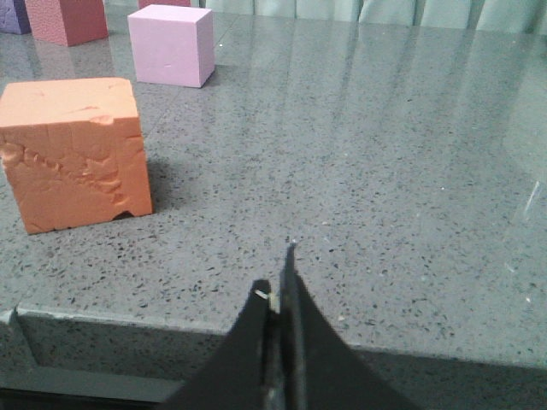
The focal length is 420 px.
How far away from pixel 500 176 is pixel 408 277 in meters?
0.136

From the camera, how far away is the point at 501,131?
13.92 inches

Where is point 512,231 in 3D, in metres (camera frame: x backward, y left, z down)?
(-0.239, -0.136, 0.021)

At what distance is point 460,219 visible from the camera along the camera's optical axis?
0.806 ft

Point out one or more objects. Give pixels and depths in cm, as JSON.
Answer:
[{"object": "orange cube", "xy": [74, 151], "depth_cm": 20.2}]

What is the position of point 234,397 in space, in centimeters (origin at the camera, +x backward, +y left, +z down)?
(-6.5, 0.6, 3.1)

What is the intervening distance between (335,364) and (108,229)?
7.06 inches

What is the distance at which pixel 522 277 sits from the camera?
208 millimetres

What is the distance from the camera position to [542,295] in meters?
0.199

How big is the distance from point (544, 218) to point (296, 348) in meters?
0.233

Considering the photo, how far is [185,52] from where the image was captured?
386 millimetres

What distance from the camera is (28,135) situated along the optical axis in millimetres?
191

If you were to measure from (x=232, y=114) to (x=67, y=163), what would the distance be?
0.175 metres

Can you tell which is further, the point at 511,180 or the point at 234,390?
the point at 511,180

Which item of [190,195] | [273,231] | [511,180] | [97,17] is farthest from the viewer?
[97,17]

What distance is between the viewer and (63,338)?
7.09 inches

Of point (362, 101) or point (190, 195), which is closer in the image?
point (190, 195)

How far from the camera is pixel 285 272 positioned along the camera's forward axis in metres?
0.113
